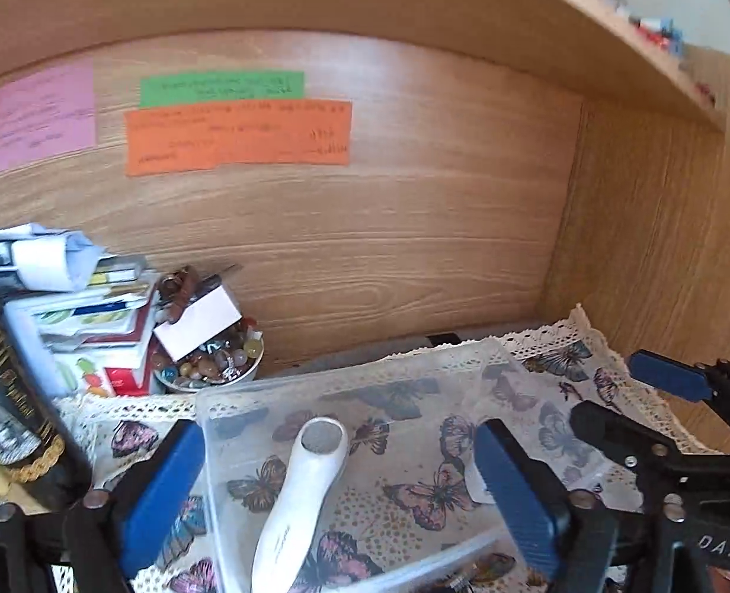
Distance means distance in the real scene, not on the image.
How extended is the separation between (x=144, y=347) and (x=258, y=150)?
0.196 metres

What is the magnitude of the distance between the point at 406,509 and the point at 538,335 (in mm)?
294

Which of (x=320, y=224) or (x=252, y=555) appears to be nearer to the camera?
(x=252, y=555)

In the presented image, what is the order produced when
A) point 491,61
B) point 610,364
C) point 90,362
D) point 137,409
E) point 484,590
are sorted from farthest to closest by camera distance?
point 610,364 > point 491,61 > point 137,409 > point 90,362 > point 484,590

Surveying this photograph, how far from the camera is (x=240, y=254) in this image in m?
0.340

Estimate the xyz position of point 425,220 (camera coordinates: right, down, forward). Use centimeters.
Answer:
(6.7, -8.4, 39.4)

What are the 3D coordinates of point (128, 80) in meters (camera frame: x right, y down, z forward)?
(-0.194, -0.190, 0.221)

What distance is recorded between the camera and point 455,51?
297 mm

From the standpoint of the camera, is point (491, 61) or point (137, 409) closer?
point (137, 409)

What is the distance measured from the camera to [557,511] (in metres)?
0.063

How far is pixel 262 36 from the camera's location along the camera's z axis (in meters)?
0.245

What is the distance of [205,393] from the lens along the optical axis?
0.263 metres

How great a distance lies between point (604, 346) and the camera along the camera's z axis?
38.1cm

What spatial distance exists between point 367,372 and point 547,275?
12.60 inches

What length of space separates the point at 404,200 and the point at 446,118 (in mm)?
100

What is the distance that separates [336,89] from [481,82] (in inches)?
6.29

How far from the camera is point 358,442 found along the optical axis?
289mm

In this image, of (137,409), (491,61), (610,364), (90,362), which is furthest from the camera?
(610,364)

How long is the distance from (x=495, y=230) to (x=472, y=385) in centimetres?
19.6

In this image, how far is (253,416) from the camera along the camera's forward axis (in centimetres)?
29.8

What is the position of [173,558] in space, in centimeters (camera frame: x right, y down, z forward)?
(-12.5, 17.2, 16.9)

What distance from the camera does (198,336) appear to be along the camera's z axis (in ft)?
0.916
